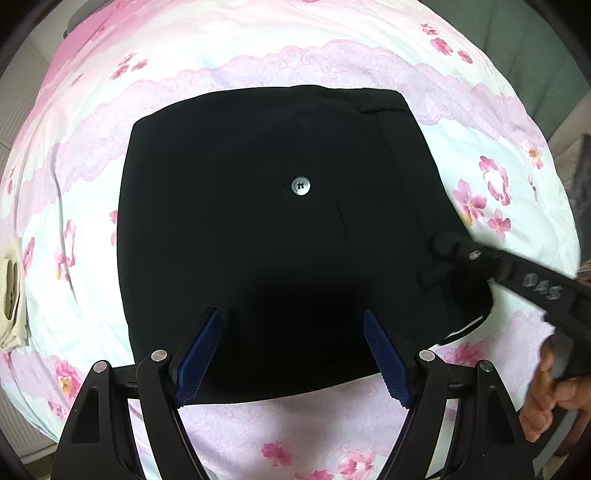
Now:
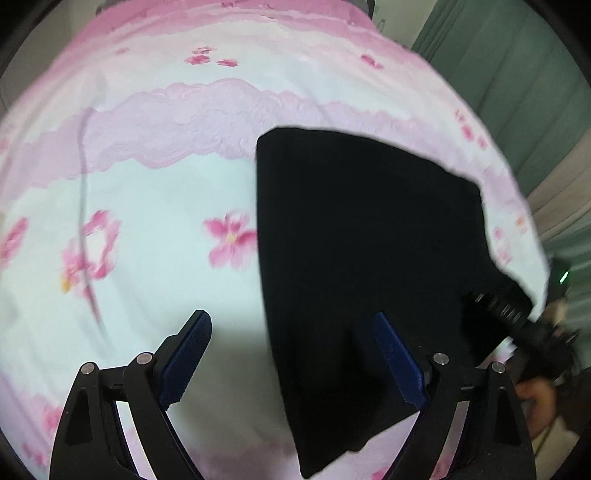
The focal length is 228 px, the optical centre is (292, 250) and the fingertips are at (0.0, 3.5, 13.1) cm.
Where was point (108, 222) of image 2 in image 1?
[71, 227]
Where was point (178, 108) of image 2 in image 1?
[101, 126]
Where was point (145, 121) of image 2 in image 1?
[84, 145]
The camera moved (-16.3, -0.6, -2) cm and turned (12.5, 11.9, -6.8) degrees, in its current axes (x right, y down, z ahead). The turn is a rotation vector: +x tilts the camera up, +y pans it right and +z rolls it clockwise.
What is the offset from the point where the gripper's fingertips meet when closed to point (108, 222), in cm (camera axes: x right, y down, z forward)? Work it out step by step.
Same point in image 1: (71, 227)
Lens distortion: too large to triangulate
Depth: about 15.9 cm
Right of the camera: about -17.1 cm
Down from the camera: about -2.6 cm
Offset = (right, down, depth) - fingertips = (-17.1, -2.6, 15.9) - (0.0, 3.5, 13.1) = (-17.1, -6.1, 2.8) cm
Is that point where the fingertips would close? no
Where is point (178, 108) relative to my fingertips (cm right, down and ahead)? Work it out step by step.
Same point in image 1: (101, 126)
Lens distortion: too large to triangulate
Depth: about 20.2 cm
Right of the camera: about -13.3 cm
Down from the camera: about -16.6 cm
Offset = (right, down, depth) - fingertips = (-13.3, -16.6, 20.2) - (0.0, 3.5, 13.1) = (-13.3, -20.1, 7.1) cm
Is that point where the fingertips would close? no
